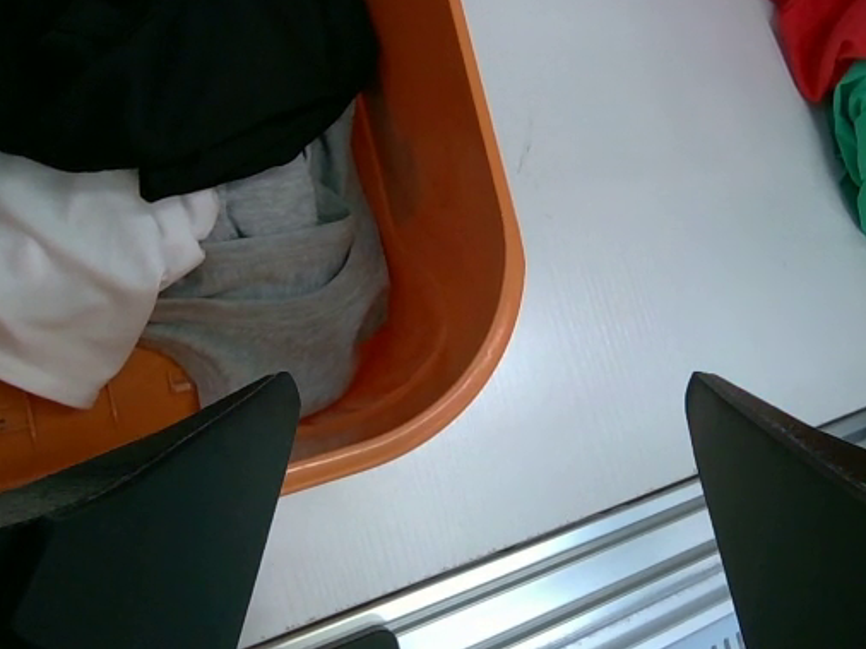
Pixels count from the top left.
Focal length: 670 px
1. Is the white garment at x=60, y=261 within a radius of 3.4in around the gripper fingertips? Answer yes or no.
no
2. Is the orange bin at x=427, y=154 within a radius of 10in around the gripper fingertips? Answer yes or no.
yes
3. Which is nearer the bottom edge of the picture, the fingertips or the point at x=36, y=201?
the fingertips
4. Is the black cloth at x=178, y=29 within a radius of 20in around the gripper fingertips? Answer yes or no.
yes
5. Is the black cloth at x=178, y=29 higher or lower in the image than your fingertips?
higher
